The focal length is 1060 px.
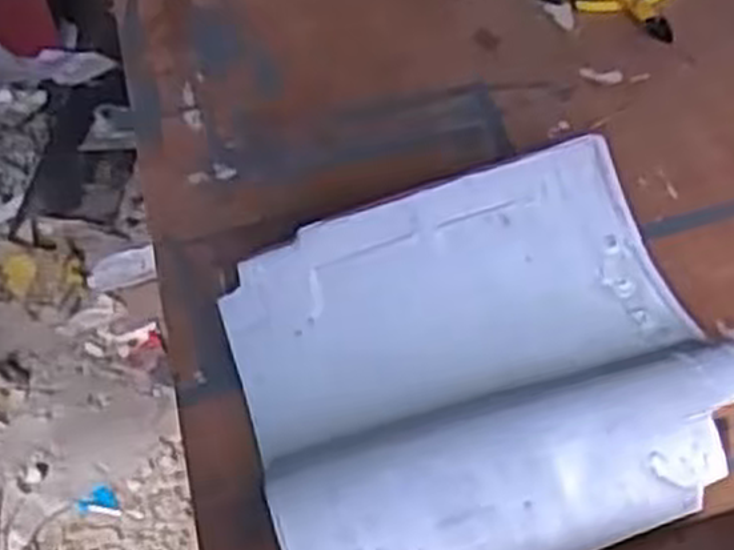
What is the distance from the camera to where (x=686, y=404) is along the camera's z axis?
649mm

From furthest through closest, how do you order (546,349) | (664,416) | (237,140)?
(237,140), (546,349), (664,416)

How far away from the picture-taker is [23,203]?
226.9cm

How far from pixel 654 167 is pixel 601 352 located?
9.42 inches

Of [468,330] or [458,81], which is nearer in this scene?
[468,330]

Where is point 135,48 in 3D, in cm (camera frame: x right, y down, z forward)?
(-23.3, -22.8, 115.4)

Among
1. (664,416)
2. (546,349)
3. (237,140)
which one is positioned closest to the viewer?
(664,416)

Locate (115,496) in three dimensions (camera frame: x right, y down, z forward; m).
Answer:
(-0.400, 0.356, 1.726)

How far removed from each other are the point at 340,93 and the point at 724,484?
0.570m

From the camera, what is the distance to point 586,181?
0.830 m

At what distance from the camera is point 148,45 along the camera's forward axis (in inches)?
44.80

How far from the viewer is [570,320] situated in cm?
77.4

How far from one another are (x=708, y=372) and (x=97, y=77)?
205.6 centimetres

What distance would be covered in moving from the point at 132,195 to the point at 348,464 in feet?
5.494

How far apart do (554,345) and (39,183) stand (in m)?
1.759

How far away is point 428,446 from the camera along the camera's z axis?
64.8 cm

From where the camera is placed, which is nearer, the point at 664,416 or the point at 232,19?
the point at 664,416

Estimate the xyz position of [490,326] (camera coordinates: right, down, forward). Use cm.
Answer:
(9.2, 3.9, 78.3)

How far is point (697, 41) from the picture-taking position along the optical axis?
1.048 metres

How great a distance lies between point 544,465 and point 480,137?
16.98 inches

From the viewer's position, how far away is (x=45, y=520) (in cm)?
169.5

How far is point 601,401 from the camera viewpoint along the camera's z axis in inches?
25.84
